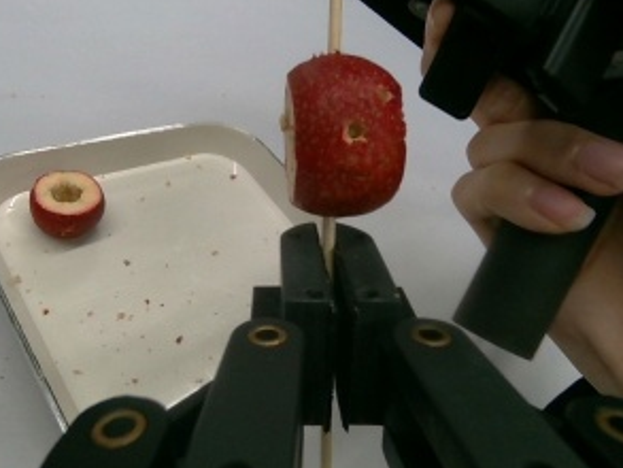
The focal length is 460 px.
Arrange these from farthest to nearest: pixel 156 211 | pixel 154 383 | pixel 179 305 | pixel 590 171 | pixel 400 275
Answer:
pixel 400 275, pixel 156 211, pixel 179 305, pixel 154 383, pixel 590 171

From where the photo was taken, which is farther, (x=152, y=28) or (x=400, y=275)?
(x=152, y=28)

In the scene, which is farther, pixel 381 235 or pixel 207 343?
pixel 381 235

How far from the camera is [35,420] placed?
0.143m

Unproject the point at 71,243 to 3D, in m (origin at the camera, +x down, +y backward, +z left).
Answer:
(0.004, -0.188, 0.103)

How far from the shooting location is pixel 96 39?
0.303 m

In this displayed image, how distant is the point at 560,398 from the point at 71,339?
0.232 meters

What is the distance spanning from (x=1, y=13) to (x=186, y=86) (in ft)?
0.416

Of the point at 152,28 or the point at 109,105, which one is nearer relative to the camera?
the point at 109,105

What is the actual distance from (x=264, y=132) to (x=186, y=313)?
0.507ft

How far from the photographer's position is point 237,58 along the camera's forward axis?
35.8cm

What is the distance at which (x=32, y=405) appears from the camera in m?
0.146

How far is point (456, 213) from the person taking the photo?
328 mm

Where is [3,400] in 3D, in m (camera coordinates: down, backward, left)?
(0.055, -0.143, 0.102)

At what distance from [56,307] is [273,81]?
0.247 meters

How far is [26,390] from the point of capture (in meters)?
0.148

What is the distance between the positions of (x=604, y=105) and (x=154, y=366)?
0.170 m

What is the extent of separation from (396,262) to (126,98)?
0.190 metres

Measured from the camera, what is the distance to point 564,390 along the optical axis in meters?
0.249

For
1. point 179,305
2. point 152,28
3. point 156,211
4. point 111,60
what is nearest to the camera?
point 179,305

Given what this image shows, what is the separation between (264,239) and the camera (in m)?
0.235

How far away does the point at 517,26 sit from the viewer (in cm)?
12.8

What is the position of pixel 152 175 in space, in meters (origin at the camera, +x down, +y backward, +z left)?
(-0.030, -0.233, 0.083)
